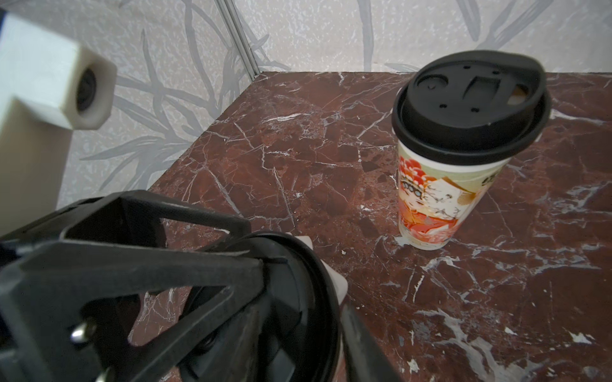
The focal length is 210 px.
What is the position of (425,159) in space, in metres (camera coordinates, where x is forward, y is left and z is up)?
(0.153, -0.090, 0.022)

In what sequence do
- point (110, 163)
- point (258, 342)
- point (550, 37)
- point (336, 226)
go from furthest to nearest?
point (110, 163)
point (550, 37)
point (336, 226)
point (258, 342)

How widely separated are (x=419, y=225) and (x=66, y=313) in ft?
0.835

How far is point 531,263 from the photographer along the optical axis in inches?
9.00

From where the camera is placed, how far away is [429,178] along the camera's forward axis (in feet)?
0.537

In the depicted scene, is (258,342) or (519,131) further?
(519,131)

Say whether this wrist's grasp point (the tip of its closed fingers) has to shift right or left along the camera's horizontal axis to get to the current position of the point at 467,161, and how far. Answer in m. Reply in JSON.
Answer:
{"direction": "right", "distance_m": 0.104}

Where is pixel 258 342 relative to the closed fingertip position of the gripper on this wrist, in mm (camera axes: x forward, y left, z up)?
(3, 19, -13)

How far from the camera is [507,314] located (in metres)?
0.212

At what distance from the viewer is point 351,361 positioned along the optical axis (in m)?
0.071

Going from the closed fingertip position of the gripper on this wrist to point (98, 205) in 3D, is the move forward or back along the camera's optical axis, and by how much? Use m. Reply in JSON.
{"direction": "forward", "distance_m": 0.020}

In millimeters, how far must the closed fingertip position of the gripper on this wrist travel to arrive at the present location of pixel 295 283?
13

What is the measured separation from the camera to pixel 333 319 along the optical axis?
0.101m

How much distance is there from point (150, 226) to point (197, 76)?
605mm

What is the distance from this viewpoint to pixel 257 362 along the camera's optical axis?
0.092 meters

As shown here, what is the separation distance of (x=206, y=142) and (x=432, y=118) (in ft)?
1.772

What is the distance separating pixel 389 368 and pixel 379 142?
0.369 metres

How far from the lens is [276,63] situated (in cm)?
68.2

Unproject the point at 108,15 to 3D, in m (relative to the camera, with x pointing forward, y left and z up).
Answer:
(0.440, 0.391, 0.340)

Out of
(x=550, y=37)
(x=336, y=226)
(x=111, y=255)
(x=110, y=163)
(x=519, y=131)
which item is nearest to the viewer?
(x=111, y=255)

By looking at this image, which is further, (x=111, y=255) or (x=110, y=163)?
(x=110, y=163)

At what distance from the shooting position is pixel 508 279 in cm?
22.7

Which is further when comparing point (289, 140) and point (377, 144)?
point (289, 140)

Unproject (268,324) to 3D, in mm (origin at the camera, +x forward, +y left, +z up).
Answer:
(100, 14, -58)

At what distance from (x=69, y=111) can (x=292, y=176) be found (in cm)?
32.3

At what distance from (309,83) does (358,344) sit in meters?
0.601

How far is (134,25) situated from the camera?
1.565 ft
